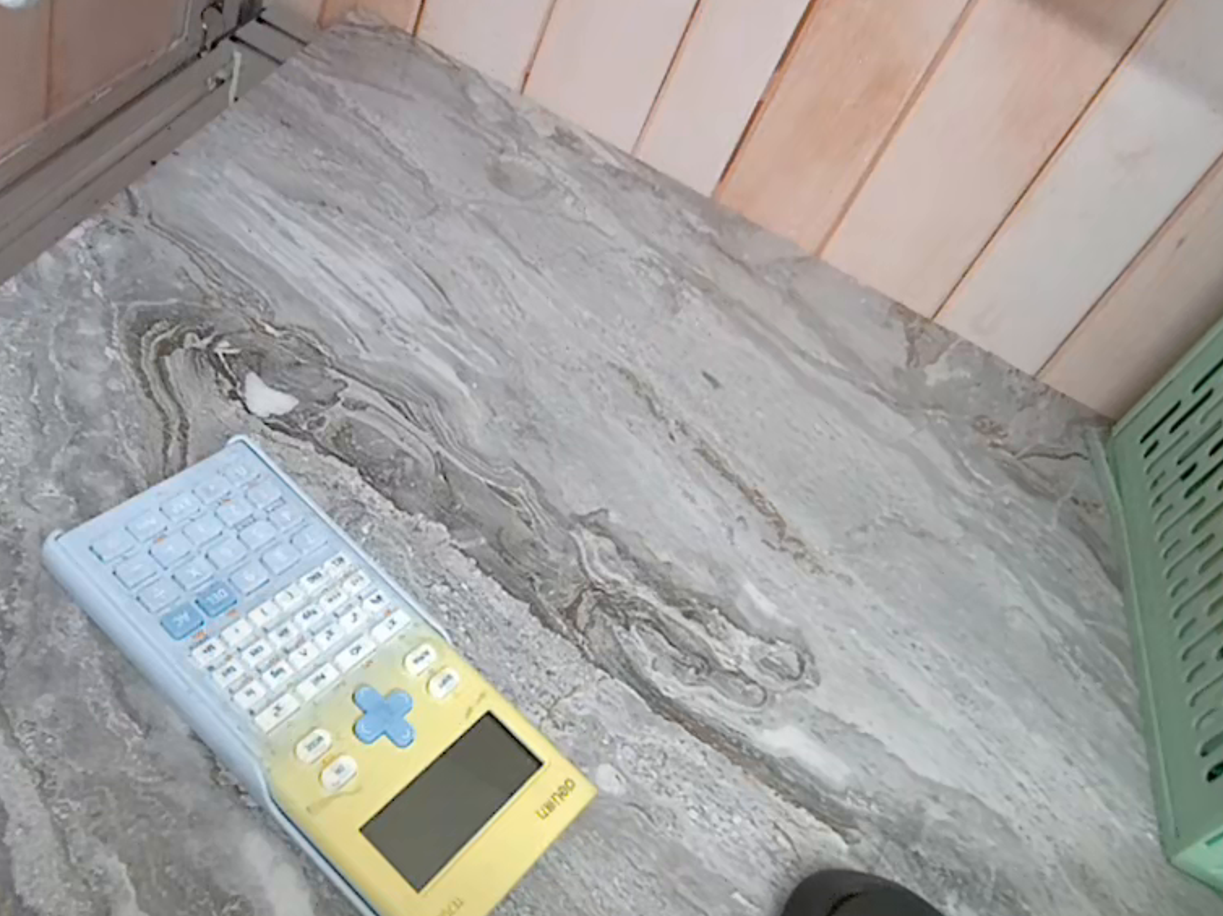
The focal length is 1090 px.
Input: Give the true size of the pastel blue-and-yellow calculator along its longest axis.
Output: close to 15.6cm
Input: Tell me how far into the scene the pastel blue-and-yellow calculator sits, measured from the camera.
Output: 30.8cm or so.
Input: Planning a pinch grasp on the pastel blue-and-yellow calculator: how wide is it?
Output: 7.5cm
